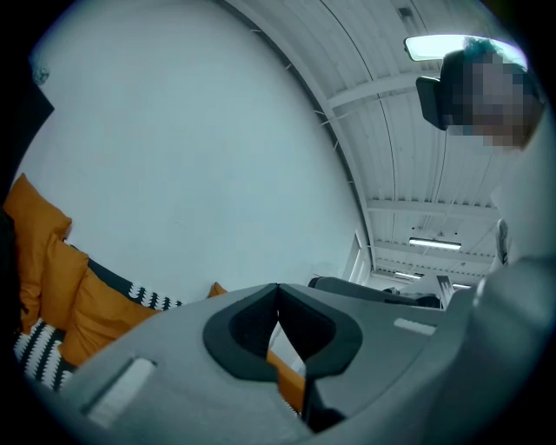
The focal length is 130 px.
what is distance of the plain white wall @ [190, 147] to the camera around 58 cm
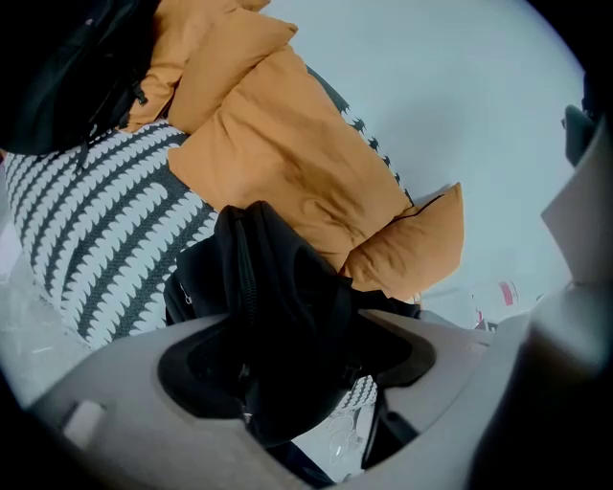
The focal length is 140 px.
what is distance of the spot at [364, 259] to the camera around 45 cm
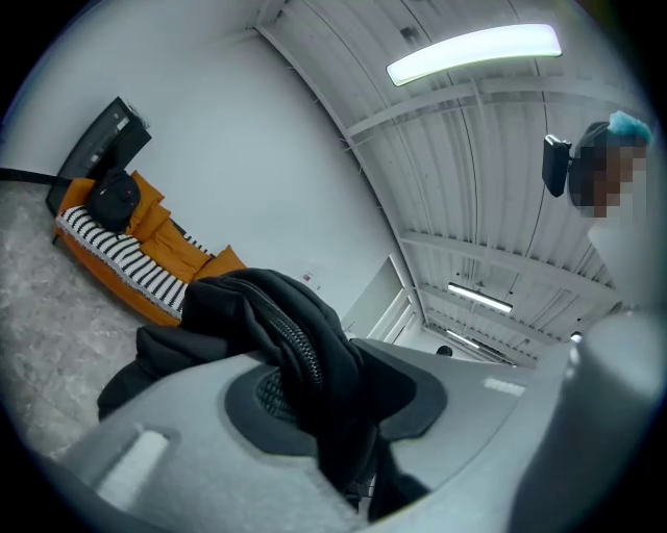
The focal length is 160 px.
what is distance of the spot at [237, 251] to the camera around 46 cm
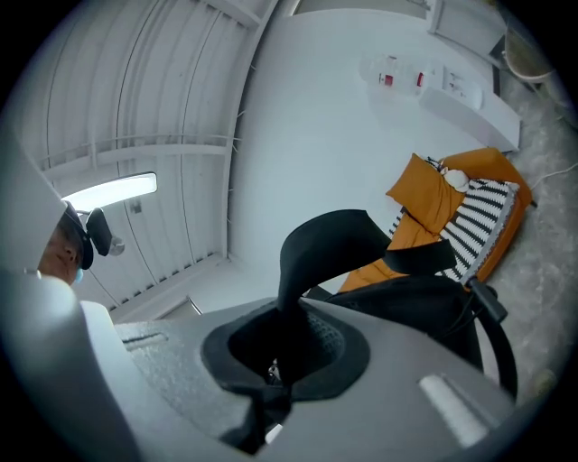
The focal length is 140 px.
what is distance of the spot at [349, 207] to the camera around 47 cm
